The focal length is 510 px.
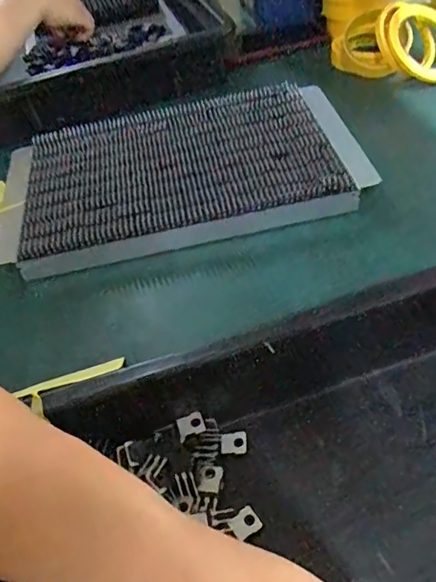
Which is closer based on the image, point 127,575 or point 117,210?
point 127,575

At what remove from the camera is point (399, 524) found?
0.986 feet

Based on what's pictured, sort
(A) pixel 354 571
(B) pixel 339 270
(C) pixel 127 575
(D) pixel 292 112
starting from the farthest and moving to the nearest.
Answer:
(D) pixel 292 112
(B) pixel 339 270
(A) pixel 354 571
(C) pixel 127 575

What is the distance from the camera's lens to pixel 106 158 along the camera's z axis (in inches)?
22.64

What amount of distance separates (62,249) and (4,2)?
388mm

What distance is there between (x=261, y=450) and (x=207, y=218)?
0.24 m

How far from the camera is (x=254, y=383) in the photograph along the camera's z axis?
35.5 cm

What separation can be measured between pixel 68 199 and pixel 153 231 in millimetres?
110

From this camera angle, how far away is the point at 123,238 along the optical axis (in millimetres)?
487

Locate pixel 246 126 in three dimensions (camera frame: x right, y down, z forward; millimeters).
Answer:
(33, -190, 598)

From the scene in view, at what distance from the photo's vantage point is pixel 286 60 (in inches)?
32.34

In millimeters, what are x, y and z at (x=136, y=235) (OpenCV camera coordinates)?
(-78, -52, 486)

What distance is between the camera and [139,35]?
0.87 metres

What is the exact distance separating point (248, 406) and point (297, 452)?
0.05 m

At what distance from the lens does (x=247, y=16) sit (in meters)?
0.94

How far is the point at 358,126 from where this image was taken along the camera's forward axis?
28.77 inches

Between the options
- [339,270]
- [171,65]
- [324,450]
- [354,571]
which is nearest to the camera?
[354,571]

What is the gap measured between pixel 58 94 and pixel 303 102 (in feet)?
1.01

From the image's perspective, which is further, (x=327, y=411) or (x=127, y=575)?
(x=327, y=411)

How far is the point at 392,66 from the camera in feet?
2.25

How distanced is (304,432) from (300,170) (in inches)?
11.06

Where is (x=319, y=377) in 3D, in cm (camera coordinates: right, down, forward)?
(7.3, 6.2, 36.2)
